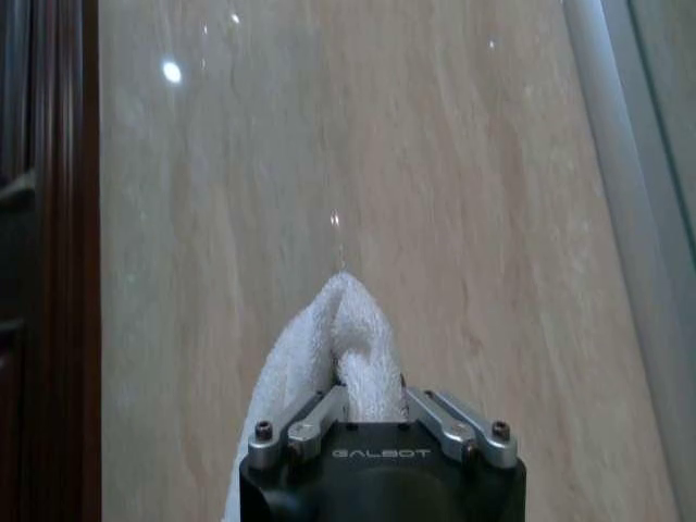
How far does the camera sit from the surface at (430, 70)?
34.2 centimetres

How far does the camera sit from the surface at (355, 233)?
32.2 centimetres

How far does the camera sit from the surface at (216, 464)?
29.9 centimetres

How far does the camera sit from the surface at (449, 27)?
34.8 centimetres

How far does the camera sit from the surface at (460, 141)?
33.0 centimetres

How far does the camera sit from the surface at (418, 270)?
31.4 centimetres

